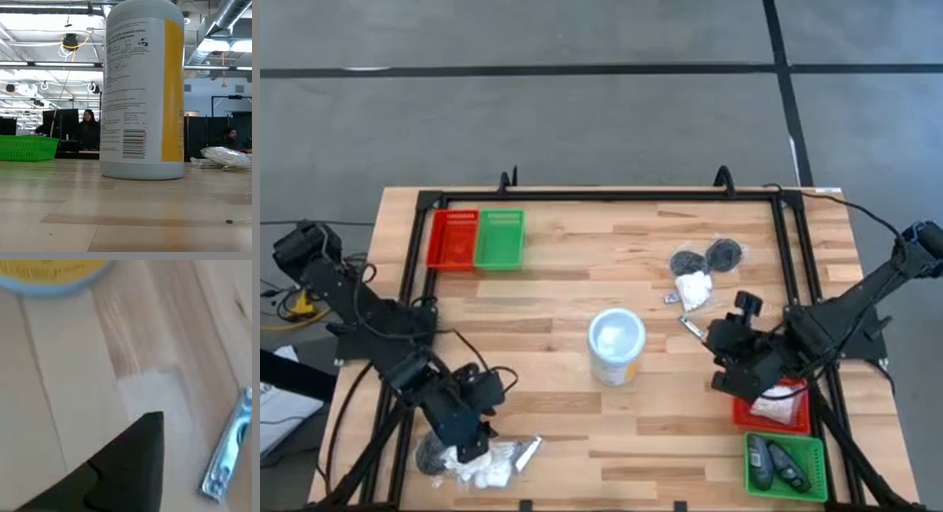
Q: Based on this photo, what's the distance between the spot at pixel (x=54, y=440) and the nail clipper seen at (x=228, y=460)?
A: 107 mm.
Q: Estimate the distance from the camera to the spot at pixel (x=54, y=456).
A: 255 mm.
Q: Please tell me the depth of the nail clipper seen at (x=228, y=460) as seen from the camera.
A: 259 mm.
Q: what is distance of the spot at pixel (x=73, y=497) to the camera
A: 65 mm.
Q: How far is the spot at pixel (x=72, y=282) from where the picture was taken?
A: 264 mm.
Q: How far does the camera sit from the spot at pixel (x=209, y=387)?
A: 277 mm.
